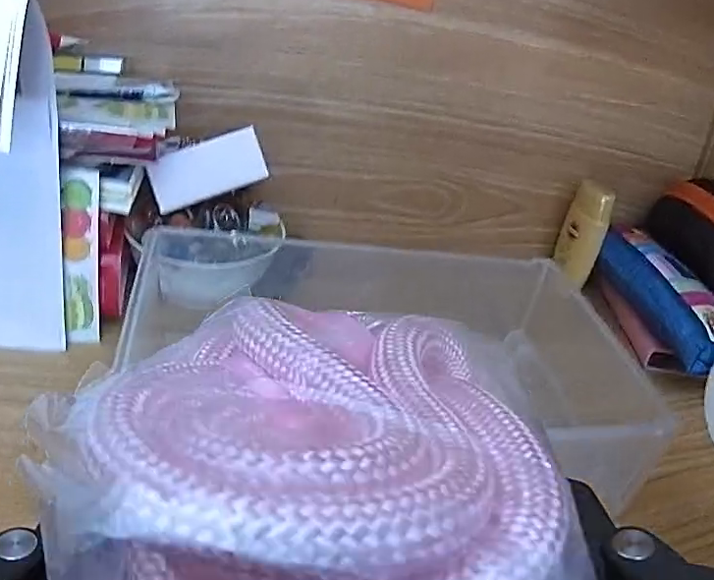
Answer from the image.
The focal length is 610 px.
- closer one? the spot at (186,441) / the spot at (182,91)
- The spot at (186,441).
- What's the range from the camera to the spot at (561,569)?
- 3.0 in.
- What distance separates the spot at (295,24) from the spot at (186,441)?
- 14.7 in.
